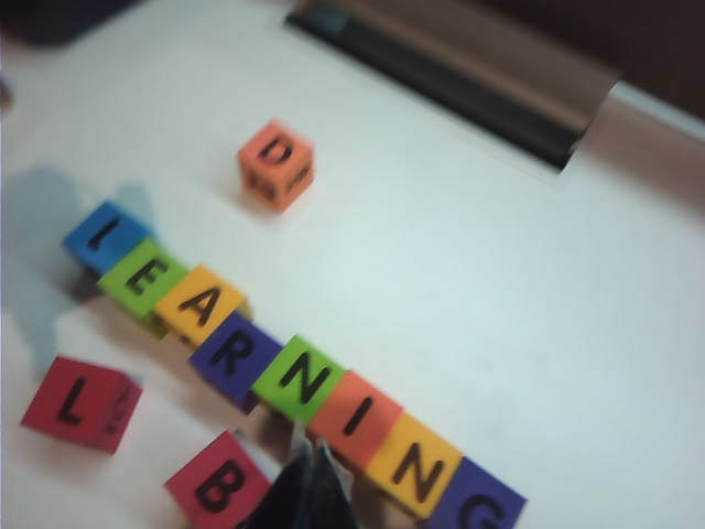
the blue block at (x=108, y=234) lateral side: left
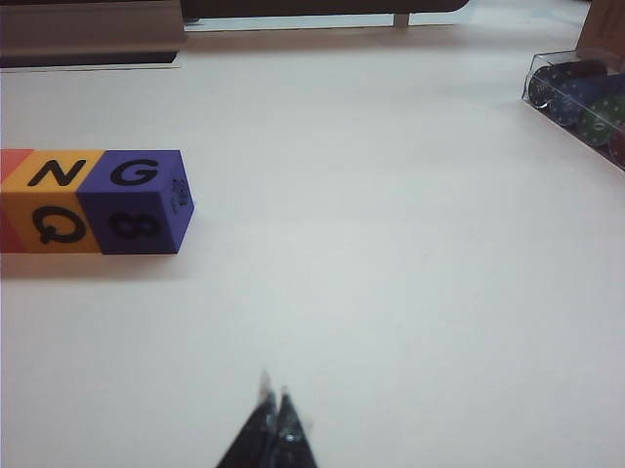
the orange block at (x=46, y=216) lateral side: left
